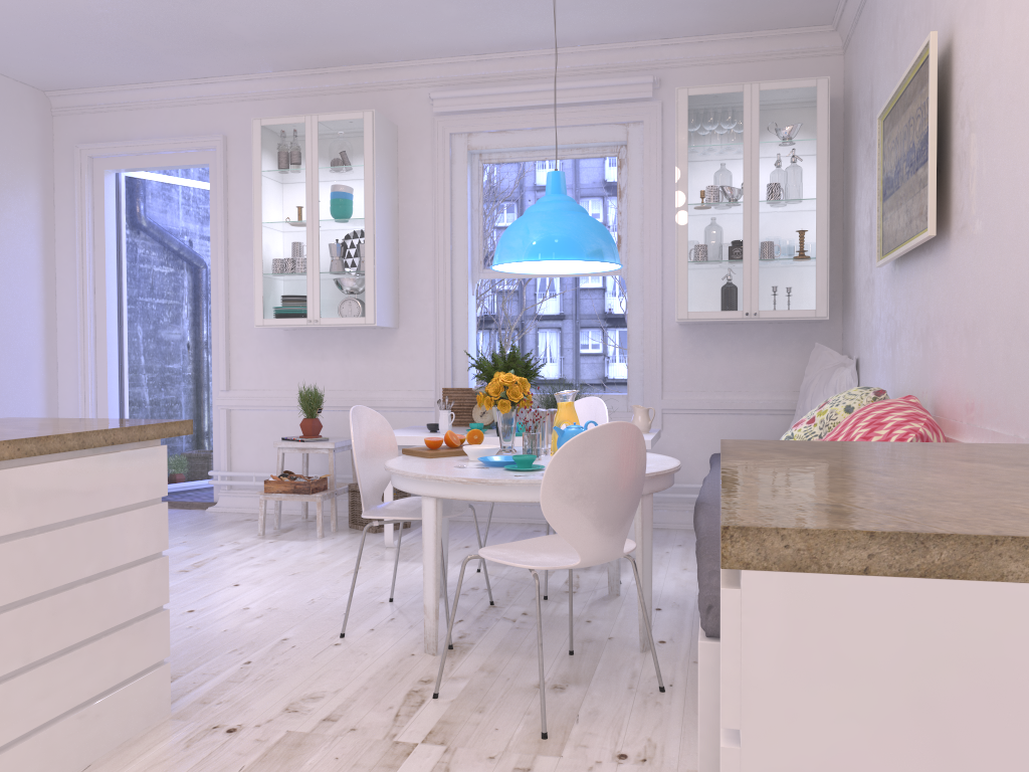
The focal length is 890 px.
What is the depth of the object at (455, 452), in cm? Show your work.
Opposite edges: (401, 453), (497, 451)
Real size ≈ 39.9 cm
Apparent size = sqrt((497 - 401)^2 + (453 - 451)^2) = 96 px
Depth = focal length * real size / apparent size = 890 * 39.9 / 96 = 369.9 cm
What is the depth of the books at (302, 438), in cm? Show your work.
Opposite edges: (281, 439), (328, 438)
Real size ≈ 29.1 cm
Apparent size = sqrt((328 - 281)^2 + (439 - 438)^2) = 47 px
Depth = focal length * real size / apparent size = 890 * 29.1 / 47 = 551.0 cm
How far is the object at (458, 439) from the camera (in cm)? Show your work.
Opposite edges: (424, 440), (484, 438)
Real size ≈ 25.3 cm
Apparent size = sqrt((484 - 424)^2 + (440 - 438)^2) = 60 px
Depth = focal length * real size / apparent size = 890 * 25.3 / 60 = 375.3 cm
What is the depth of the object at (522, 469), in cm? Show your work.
Opposite edges: (504, 468), (545, 468)
Real size ≈ 14.6 cm
Apparent size = 545 - 504 = 41 px
Depth = focal length * real size / apparent size = 890 * 14.6 / 41 = 316.9 cm
